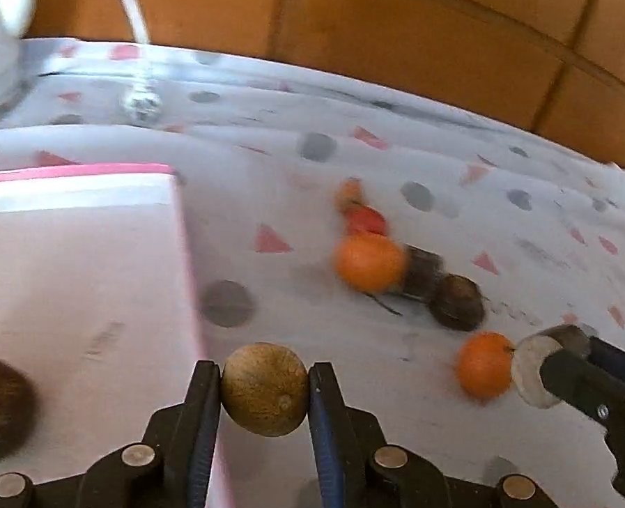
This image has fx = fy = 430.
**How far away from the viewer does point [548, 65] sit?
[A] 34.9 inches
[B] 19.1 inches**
[B]

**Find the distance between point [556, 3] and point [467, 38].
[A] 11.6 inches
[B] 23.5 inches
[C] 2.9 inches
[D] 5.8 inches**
[D]

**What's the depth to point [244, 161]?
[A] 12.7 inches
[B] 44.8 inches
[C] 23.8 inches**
[A]

